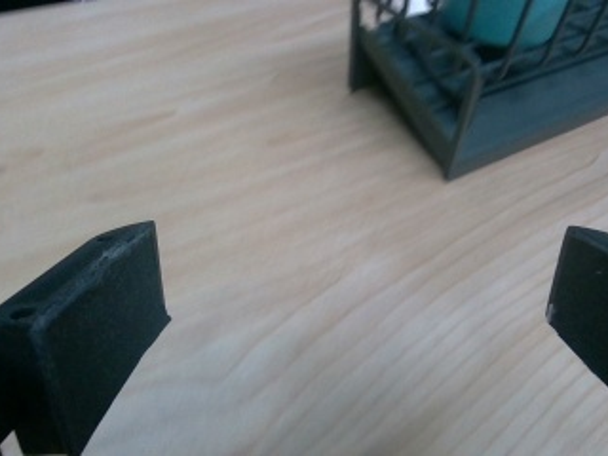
<question>At what distance from the camera does the surface at (304, 122) appear? Reply in plain English.</question>
<answer>237 millimetres.</answer>
<question>So how far away from us is the surface at (565, 173) in this picture? Reply in plain English.</question>
<answer>Roughly 206 millimetres from the viewpoint.</answer>
<question>Taking depth into account, what's the distance between the surface at (177, 82) and the surface at (346, 247)? Reply in plain English.</question>
<answer>Best guess: 168 millimetres.</answer>
<question>Along the viewing direction, how far away is the surface at (177, 82)? Reply in plain English.</question>
<answer>Maybe 267 millimetres.</answer>
<question>Depth reading at the surface at (346, 247)? Reply in plain English.</question>
<answer>That's 178 millimetres.</answer>
<question>Work out how far the surface at (563, 21) is from the camera's viewpoint. Reply in plain English.</question>
<answer>The camera is 189 millimetres from the surface at (563, 21).</answer>
